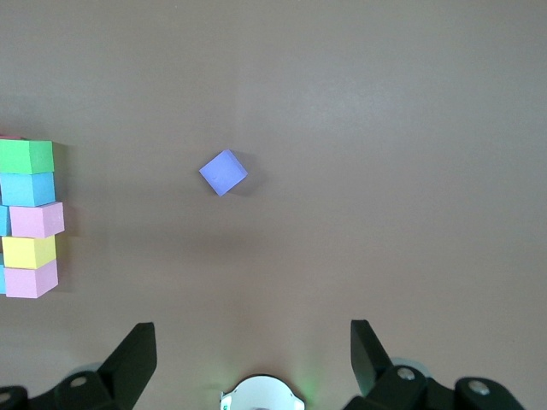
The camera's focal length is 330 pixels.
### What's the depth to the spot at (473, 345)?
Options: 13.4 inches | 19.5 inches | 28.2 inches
28.2 inches

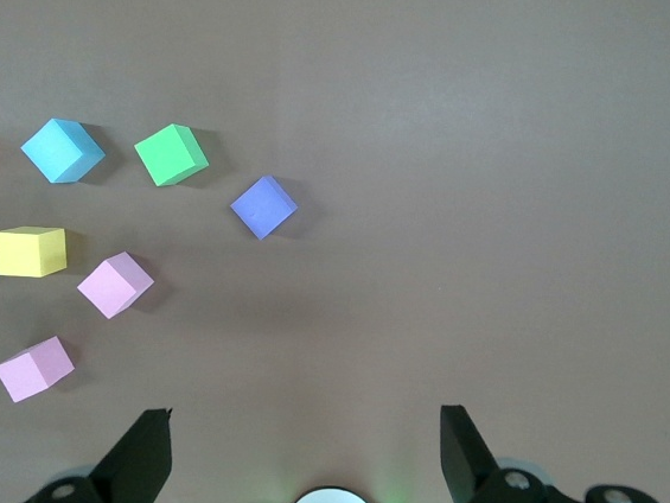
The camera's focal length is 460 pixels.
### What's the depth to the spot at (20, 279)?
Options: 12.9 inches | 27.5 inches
27.5 inches

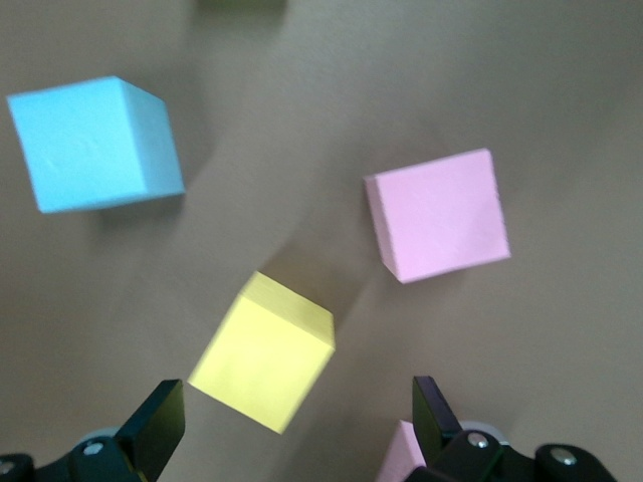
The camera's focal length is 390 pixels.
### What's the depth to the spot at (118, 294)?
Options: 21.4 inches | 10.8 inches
10.8 inches

